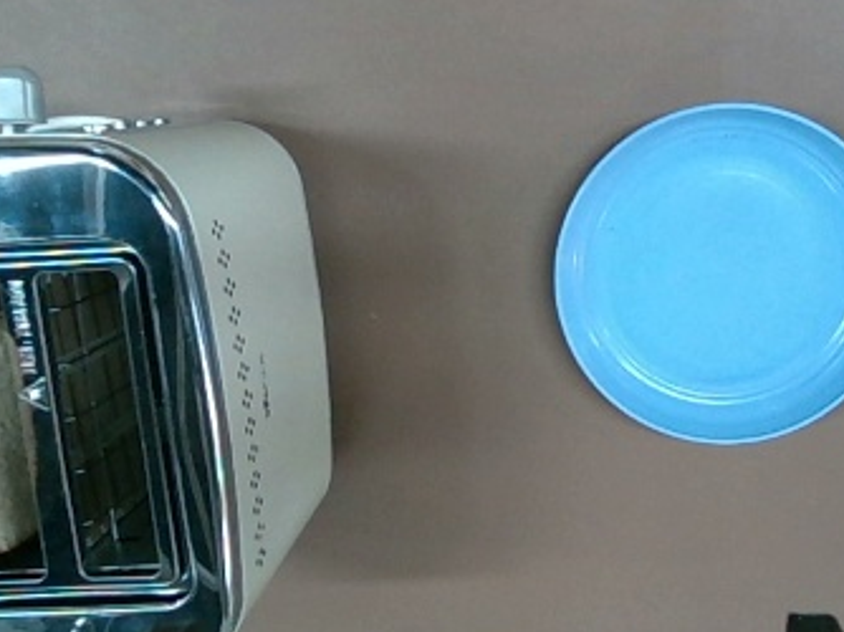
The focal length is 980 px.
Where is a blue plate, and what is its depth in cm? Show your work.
Location: (726, 274)
Edges: (730, 104), (730, 443)
Apparent size = 443 - 104 = 339 px
Physical size ≈ 19.9 cm
Depth = focal length · physical size / apparent size = 980 · 19.9 / 339 = 57.5 cm
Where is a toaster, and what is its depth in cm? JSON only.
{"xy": [256, 329], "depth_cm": 46.8}
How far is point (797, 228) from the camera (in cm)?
56.7
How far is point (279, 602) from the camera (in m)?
0.63
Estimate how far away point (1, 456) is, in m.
0.42
